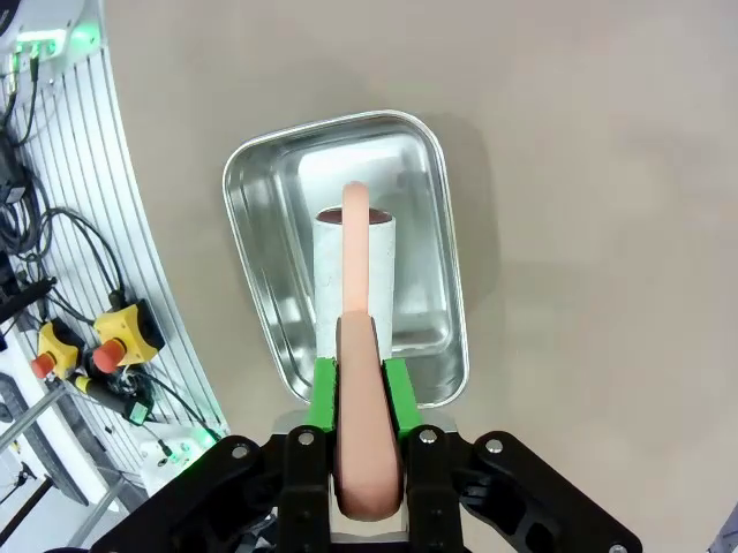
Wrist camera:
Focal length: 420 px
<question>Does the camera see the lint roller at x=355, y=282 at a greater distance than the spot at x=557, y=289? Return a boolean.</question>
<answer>False</answer>
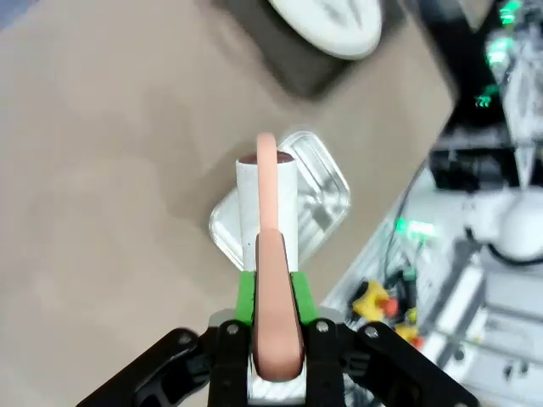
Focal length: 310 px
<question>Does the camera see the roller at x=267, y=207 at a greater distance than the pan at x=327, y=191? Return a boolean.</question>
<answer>False</answer>
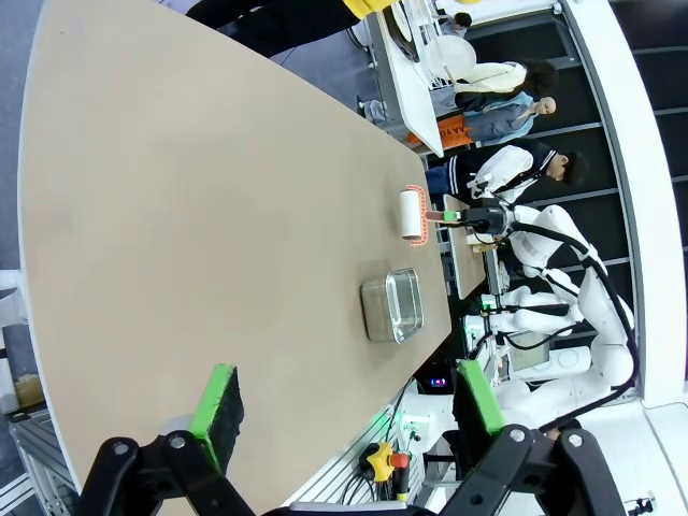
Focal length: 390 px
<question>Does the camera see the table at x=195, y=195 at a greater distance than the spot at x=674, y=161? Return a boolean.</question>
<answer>False</answer>
